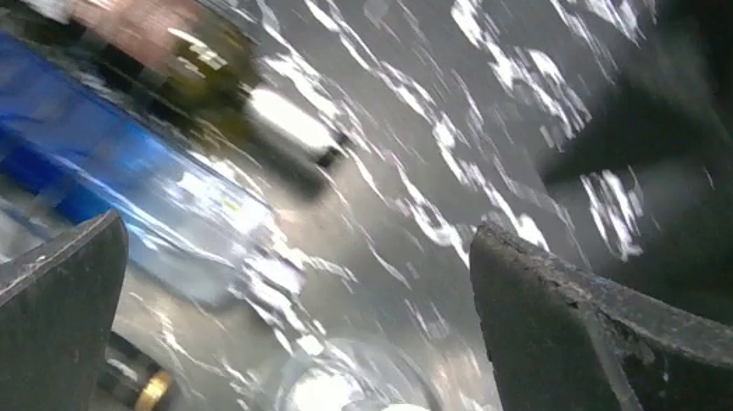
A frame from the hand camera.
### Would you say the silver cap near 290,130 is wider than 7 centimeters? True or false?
False

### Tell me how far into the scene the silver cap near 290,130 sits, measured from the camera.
40.4 centimeters

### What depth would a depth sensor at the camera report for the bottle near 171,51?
39.3 centimeters

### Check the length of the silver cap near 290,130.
7.2 centimeters

